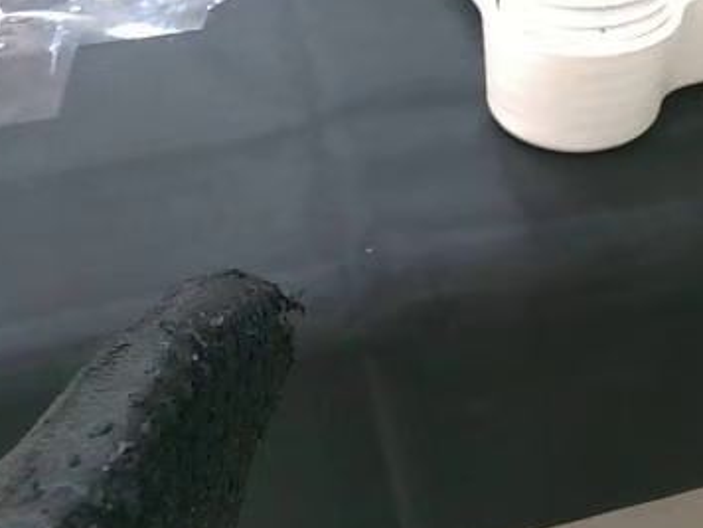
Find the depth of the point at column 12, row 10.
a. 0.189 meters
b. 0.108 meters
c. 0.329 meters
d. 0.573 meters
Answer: c
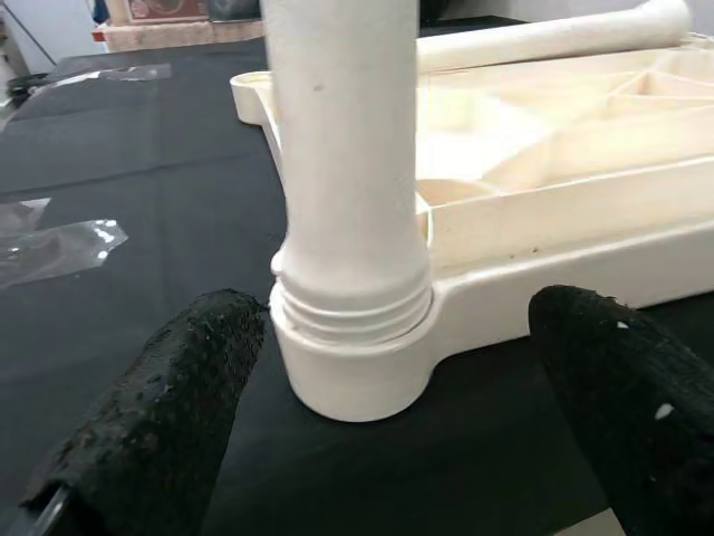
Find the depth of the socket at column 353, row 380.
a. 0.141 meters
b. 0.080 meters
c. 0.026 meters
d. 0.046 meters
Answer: a
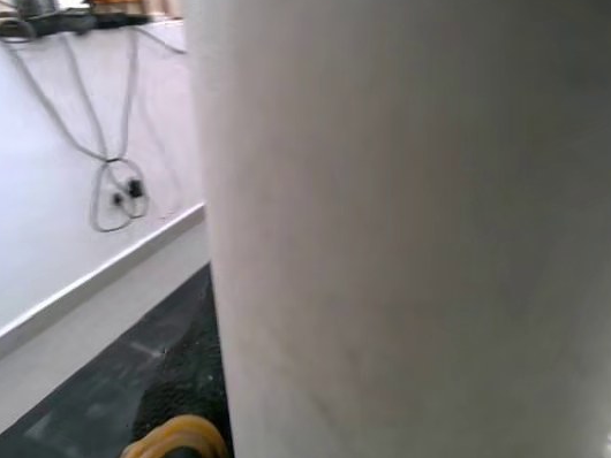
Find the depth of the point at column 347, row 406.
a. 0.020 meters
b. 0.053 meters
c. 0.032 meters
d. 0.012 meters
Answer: b
